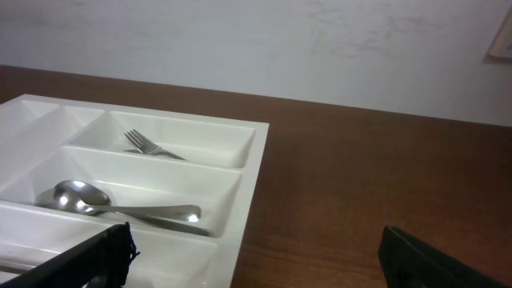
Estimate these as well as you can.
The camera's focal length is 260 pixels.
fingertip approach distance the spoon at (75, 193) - 7.1 inches
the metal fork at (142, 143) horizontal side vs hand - left
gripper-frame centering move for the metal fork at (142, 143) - 7.3 inches left, 4.3 inches down
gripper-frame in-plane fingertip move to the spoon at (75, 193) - 8.4 inches left, 4.3 inches down
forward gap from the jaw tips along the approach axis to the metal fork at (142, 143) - 12.5 inches
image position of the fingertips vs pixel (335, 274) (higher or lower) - higher
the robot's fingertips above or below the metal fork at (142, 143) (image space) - below
